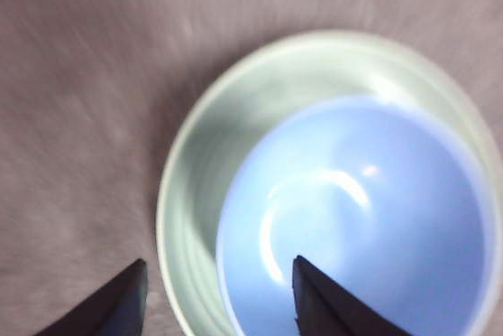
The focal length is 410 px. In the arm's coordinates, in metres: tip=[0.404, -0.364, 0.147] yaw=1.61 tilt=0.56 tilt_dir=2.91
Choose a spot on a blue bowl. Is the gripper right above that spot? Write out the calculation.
Blue bowl: at (363, 188)
Where the gripper would land: (194, 259)
Error right in the image ~ 0.102 m
Error up in the image ~ 0.040 m
Image right, in the arm's axes = (cos(yaw), sin(yaw)) = (cos(1.61), sin(1.61)) = (-0.039, 0.999)
Image up, in the arm's axes = (-sin(yaw), cos(yaw)) = (-0.999, -0.039)
Move = error right * image right + error up * image up = 0.102 * (-0.039, 0.999) + 0.040 * (-0.999, -0.039) = (-0.044, 0.100) m
New position = tip + move = (0.404, -0.364) + (-0.044, 0.100) = (0.360, -0.264) m
Distance to move = sqrt((-0.044)**2 + 0.100**2) = 0.109 m
Lined up (within 0.02 m)? 0.109 >= 0.02, so no
